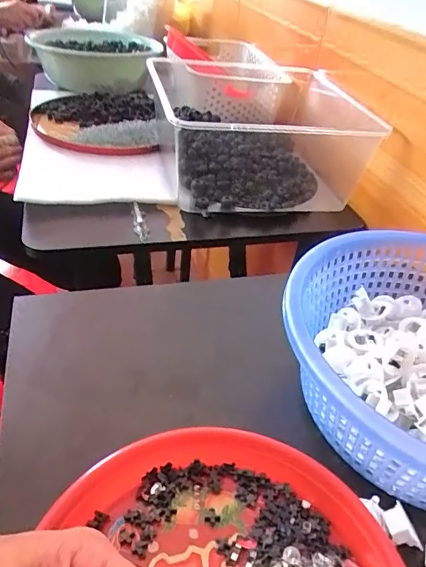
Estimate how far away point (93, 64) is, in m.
0.95
